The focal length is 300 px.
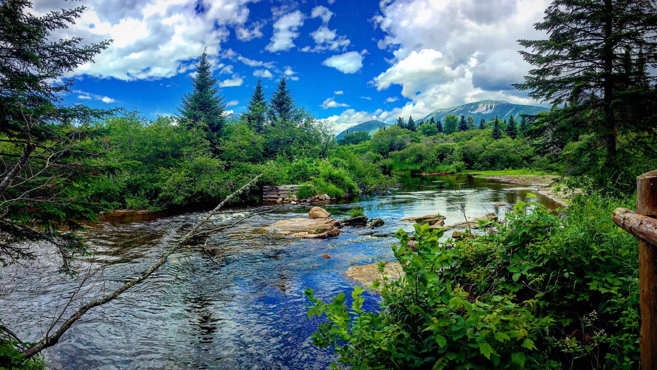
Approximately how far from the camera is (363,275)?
7.68 metres

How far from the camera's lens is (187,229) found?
1327cm

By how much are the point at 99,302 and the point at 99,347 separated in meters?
2.04

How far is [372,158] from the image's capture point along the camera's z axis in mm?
52969

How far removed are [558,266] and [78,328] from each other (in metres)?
7.79

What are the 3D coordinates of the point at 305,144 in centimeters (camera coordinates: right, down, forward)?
(-241, -427, 3212)

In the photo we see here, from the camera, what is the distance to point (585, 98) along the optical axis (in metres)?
9.96

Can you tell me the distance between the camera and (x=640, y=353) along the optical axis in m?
2.56

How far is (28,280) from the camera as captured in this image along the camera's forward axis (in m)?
7.57

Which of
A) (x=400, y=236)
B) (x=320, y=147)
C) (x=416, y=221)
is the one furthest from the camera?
(x=320, y=147)

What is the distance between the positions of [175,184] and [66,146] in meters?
15.9

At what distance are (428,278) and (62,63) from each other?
26.3 ft

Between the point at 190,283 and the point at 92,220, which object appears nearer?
the point at 92,220

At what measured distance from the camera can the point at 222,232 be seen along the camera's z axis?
12797 millimetres

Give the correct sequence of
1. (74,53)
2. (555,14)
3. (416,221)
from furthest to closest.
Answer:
(416,221) > (555,14) > (74,53)

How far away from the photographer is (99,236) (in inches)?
460

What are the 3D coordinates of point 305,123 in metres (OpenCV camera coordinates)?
(-2.71, -7.11, 34.84)

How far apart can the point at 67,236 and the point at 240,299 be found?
340 cm

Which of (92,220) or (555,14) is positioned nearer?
(92,220)

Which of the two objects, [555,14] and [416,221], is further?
[416,221]

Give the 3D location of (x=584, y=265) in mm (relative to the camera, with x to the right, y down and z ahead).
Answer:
(2873, 906, 3393)

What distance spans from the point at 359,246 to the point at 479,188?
20.7 metres

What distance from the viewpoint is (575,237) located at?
348 centimetres
